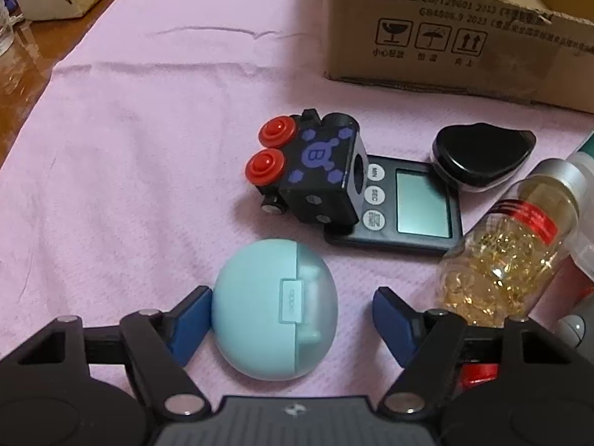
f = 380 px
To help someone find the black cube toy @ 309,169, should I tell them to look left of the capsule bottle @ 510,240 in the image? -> Yes
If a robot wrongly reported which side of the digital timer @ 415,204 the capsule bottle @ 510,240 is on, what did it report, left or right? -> Left
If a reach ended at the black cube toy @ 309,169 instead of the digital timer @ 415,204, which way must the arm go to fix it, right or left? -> Right
